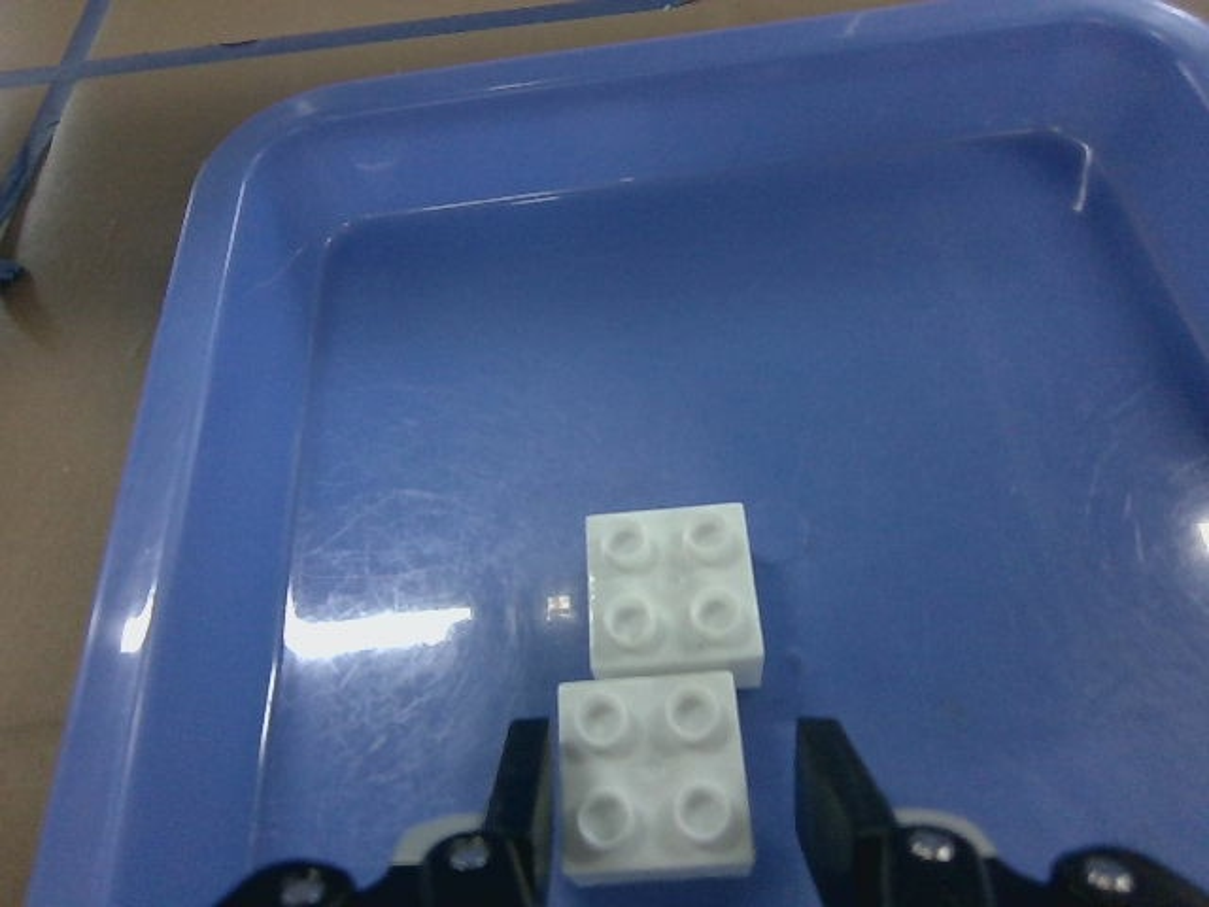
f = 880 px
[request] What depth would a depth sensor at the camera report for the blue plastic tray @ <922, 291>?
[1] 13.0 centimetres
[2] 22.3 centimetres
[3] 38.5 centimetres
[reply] [2]
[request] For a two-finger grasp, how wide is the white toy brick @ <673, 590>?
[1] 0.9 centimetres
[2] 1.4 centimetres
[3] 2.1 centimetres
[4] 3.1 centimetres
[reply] [4]
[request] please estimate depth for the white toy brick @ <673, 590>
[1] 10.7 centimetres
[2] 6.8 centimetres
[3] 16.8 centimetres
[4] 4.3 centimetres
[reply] [3]
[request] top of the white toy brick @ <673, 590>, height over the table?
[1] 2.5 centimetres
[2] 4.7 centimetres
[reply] [1]
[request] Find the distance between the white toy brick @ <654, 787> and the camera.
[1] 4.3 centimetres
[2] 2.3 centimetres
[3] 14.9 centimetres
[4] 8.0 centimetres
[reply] [3]
